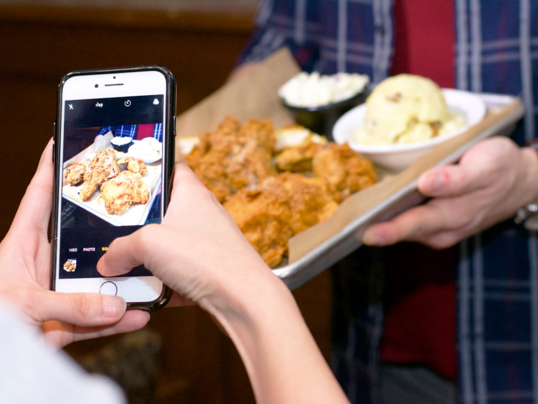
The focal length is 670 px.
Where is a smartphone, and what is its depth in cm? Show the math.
Position in the image: (110, 175)
Edges: (98, 291), (123, 68)
Size in the image = sqrt((123 - 98)^2 + (291 - 68)^2) = 224 px
Real size ≈ 13.7 cm
Distance = focal length * real size / size in the image = 670 * 13.7 / 224 = 41.0 cm
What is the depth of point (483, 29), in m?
0.676
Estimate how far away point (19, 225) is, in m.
0.411
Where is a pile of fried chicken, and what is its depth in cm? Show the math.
Position in the image: (276, 180)
Edges: (187, 161), (372, 183)
Size in the image = sqrt((372 - 187)^2 + (183 - 161)^2) = 186 px
Real size ≈ 17.2 cm
Distance = focal length * real size / size in the image = 670 * 17.2 / 186 = 62.0 cm
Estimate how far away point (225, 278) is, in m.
0.349
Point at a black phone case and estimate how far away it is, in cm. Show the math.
Position in the image: (166, 162)
Edges: (126, 306), (133, 67)
Size in the image = sqrt((133 - 126)^2 + (306 - 67)^2) = 239 px
Real size ≈ 14.7 cm
Distance = focal length * real size / size in the image = 670 * 14.7 / 239 = 41.2 cm
